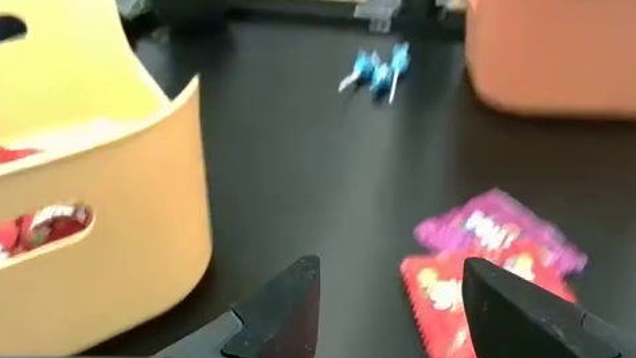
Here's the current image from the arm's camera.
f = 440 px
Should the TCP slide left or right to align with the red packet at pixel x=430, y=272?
Right.
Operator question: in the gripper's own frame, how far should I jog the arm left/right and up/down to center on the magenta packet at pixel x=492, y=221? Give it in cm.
Right 8.4 centimetres and down 5.6 centimetres.
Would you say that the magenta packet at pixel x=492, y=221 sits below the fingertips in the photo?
No.
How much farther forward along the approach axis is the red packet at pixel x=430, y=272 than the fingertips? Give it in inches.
About 5.0 inches.
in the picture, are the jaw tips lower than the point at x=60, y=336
No.
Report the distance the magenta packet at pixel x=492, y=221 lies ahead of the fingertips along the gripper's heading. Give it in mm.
About 175 millimetres.
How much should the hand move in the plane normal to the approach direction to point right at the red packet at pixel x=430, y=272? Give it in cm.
Right 3.5 centimetres and down 6.8 centimetres.
